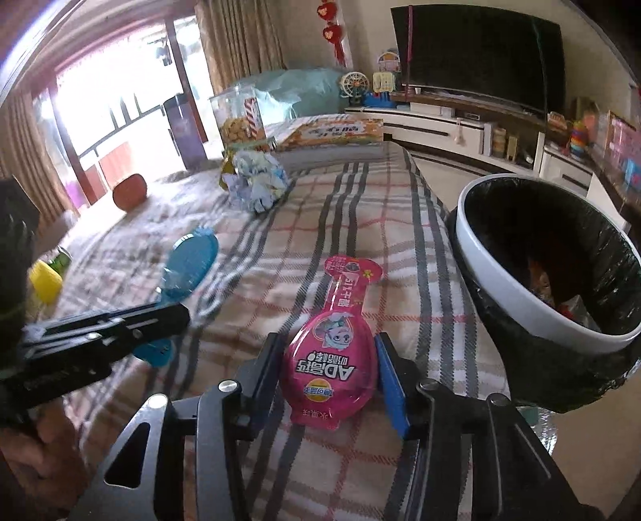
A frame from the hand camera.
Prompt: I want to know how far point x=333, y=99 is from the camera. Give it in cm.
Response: 164.8 cm

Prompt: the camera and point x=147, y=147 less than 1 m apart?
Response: no

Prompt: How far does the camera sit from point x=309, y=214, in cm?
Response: 21.5 cm

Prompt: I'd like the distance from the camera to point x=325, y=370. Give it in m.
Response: 0.099 m

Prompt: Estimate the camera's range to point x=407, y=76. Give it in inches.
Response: 49.6 in

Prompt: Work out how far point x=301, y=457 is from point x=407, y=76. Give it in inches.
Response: 78.4 in

